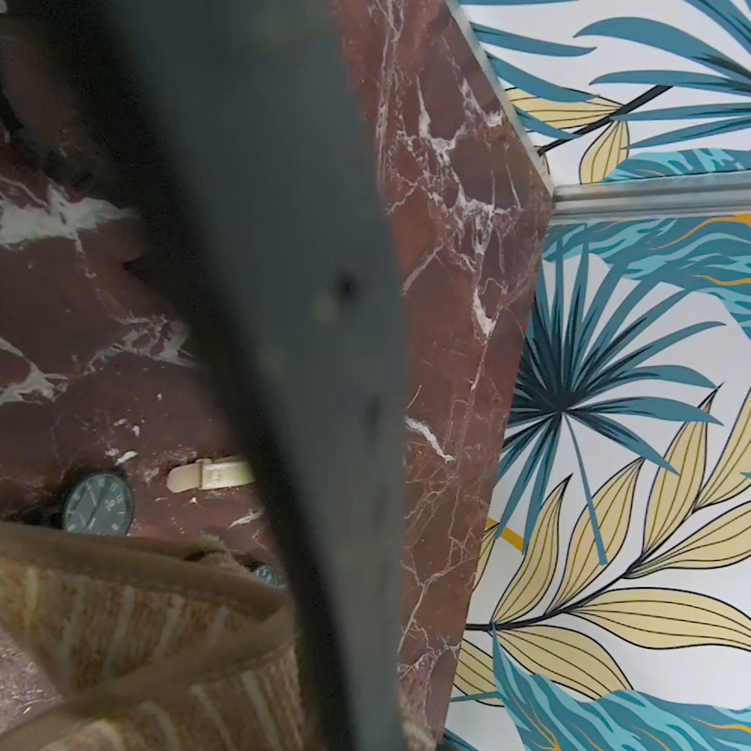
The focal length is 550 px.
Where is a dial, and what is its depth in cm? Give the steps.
Location: (100, 504)
Opposite edges: (65, 501), (133, 505)
Size in the image = √((133 − 65)² + (505 − 501)²) = 68 px
Physical size ≈ 3.3 cm
Depth = focal length × physical size / size in the image = 550 × 3.3 / 68 = 26.7 cm
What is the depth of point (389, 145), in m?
0.437
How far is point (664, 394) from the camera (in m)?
0.693
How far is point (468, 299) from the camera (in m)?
0.581
